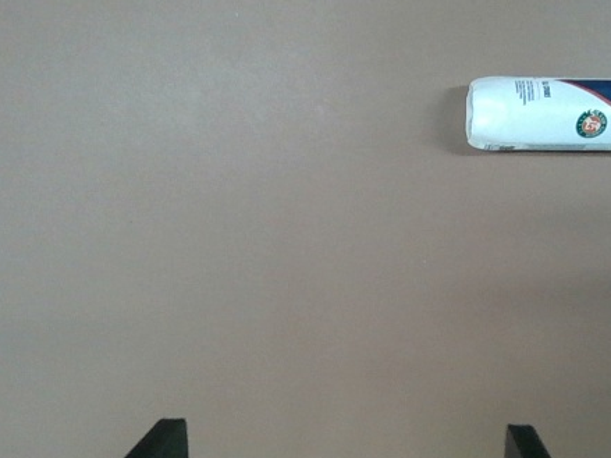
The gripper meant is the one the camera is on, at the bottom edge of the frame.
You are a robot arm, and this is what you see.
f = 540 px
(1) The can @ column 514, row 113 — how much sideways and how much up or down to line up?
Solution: 14.1 cm right and 16.5 cm up in the gripper's frame.
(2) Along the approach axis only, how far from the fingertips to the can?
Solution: About 38.6 cm along the axis.
